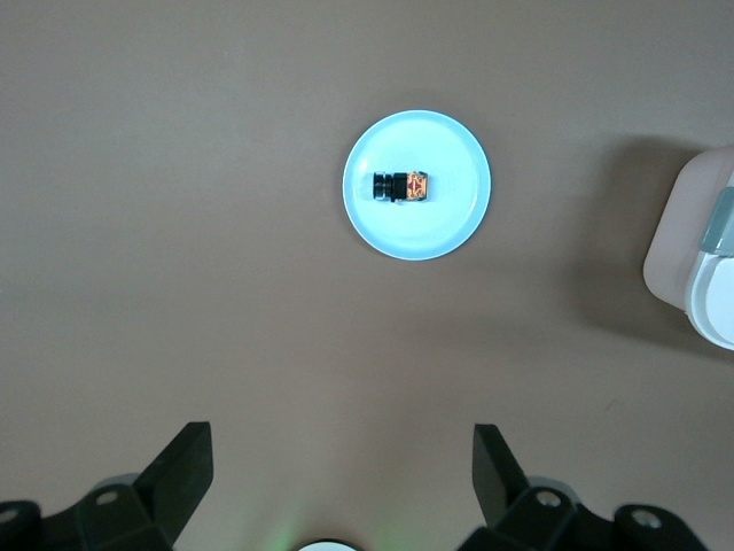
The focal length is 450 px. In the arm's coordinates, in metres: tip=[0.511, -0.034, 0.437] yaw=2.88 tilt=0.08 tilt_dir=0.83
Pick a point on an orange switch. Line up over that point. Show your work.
Orange switch: at (401, 185)
Spot straight below the gripper: (375, 273)
Error right in the picture ≈ 0.035 m
Error up in the picture ≈ 0.115 m
Picture right, in the arm's axes = (cos(yaw), sin(yaw)) = (cos(2.88), sin(2.88)) = (-0.966, 0.259)
Picture up, in the arm's axes = (-sin(yaw), cos(yaw)) = (-0.259, -0.966)
Move = error right · picture right + error up · picture up = 0.035 · (-0.966, 0.259) + 0.115 · (-0.259, -0.966) = (-0.064, -0.102) m
Target = tip + move = (0.511, -0.034) + (-0.064, -0.102) = (0.447, -0.136) m
Distance to move = √((-0.064)² + (-0.102)²) = 0.120 m
Already lined up (within 0.02 m)? 0.120 ≥ 0.02, so no
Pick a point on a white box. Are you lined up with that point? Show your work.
White box: at (702, 246)
Spot straight below the gripper: (375, 273)
Error right in the picture ≈ 0.327 m
Error up in the picture ≈ 0.046 m
Picture right, in the arm's axes = (cos(yaw), sin(yaw)) = (cos(2.88), sin(2.88)) = (-0.966, 0.259)
Picture up, in the arm's axes = (-sin(yaw), cos(yaw)) = (-0.259, -0.966)
Move = error right · picture right + error up · picture up = 0.327 · (-0.966, 0.259) + 0.046 · (-0.259, -0.966) = (-0.328, 0.040) m
Target = tip + move = (0.511, -0.034) + (-0.328, 0.040) = (0.183, 0.006) m
Distance to move = √((-0.328)² + 0.040²) = 0.330 m
Lined up (within 0.02 m)? 0.330 ≥ 0.02, so no
